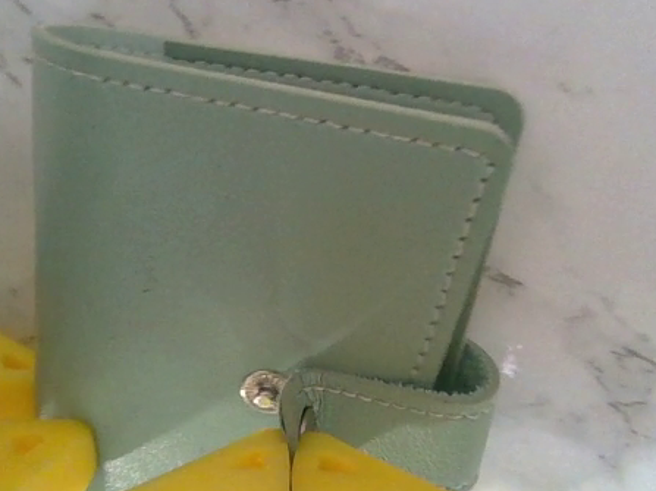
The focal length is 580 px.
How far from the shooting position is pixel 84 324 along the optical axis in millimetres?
102

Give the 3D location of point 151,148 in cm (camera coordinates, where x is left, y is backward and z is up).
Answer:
(2.7, -8.6, 1.5)

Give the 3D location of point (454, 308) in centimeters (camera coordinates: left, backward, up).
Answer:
(-1.9, -8.8, -0.9)

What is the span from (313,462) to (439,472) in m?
0.03

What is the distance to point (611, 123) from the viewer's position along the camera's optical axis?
3.36 inches

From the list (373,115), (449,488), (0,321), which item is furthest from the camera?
(0,321)

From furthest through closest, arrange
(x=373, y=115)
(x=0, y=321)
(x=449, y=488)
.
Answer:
(x=0, y=321) → (x=449, y=488) → (x=373, y=115)

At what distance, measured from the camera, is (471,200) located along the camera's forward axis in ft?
0.27

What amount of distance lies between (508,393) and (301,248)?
0.05m

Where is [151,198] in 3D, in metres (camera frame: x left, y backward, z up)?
(0.028, -0.089, 0.007)

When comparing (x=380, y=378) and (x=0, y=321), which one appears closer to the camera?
(x=380, y=378)

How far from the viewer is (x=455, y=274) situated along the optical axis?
0.09 meters

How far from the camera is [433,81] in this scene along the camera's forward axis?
0.09 meters

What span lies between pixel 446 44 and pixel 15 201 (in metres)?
0.09

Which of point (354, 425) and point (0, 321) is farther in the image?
point (0, 321)

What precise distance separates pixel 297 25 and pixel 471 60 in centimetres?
2.7

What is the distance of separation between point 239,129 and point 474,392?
5.5 cm

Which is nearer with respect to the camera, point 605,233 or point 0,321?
point 605,233

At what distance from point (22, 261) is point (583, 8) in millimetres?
115

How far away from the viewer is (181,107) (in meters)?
0.08

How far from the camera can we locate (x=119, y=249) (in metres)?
0.09

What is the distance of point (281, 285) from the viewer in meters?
0.09

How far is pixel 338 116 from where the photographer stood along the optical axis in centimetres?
8.0
